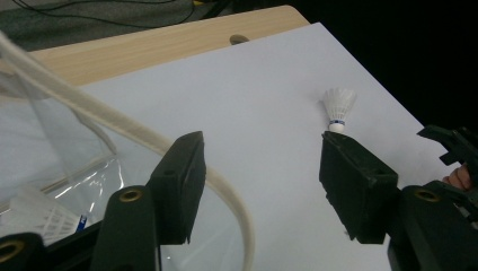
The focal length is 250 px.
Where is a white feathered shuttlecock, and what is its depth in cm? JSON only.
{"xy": [339, 97], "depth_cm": 44.0}
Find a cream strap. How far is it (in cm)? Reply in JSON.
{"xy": [88, 107], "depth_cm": 12.6}
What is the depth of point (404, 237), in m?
0.065
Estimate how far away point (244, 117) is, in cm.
40.8
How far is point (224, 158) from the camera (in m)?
0.362
